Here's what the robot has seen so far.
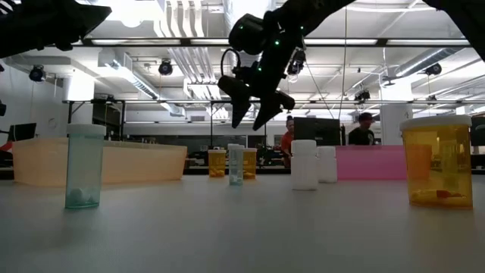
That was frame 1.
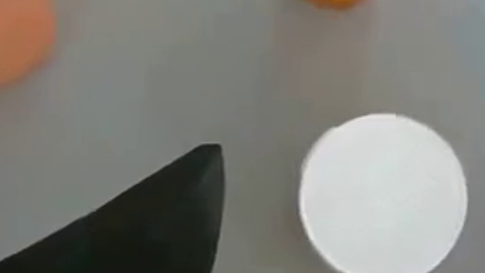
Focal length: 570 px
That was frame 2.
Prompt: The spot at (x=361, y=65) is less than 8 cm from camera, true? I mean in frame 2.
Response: No

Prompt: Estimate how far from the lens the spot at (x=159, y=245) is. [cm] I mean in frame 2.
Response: Estimated at 8.0 cm.

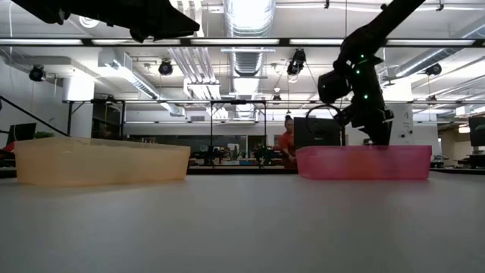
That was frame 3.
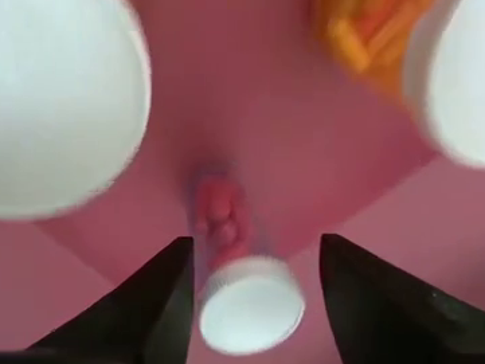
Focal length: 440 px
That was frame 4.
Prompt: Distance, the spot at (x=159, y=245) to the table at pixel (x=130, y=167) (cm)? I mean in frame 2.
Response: The distance is about 13.9 cm.

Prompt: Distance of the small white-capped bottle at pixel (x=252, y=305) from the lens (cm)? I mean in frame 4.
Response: Estimated at 9.5 cm.

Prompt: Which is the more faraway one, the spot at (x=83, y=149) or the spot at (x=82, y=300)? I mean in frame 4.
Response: Looks like the spot at (x=82, y=300).

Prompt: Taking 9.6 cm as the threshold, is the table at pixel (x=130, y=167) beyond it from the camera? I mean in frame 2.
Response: Yes

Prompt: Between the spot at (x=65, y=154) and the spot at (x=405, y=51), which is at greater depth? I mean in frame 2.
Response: The spot at (x=65, y=154) is more distant.

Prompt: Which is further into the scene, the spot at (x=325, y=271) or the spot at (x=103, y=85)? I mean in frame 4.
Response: The spot at (x=325, y=271) is the farther one.

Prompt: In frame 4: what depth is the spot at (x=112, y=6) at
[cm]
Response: The camera is 5.8 cm from the spot at (x=112, y=6).

